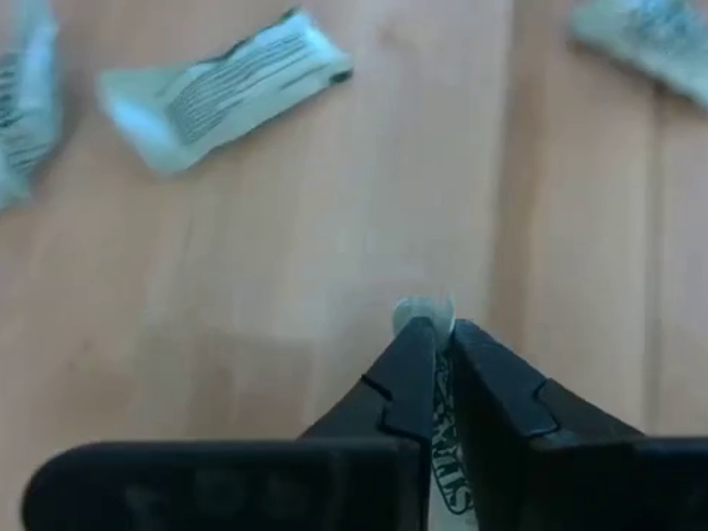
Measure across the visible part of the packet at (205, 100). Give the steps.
True span ≈ 6.0 cm
Edge pixels: (118, 129), (347, 54)
Apparent span = √((347 - 118)² + (129 - 54)²) = 241 px
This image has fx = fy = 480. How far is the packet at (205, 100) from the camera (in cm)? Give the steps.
Distance = focal length · true span / apparent span = 480 · 6.0 / 241 = 12.0 cm
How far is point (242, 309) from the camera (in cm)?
12.0
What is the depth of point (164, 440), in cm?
11.4
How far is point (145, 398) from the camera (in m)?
0.115
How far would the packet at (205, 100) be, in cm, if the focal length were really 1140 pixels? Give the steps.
Distance = focal length · true span / apparent span = 1140 · 6.0 / 241 = 28.4 cm
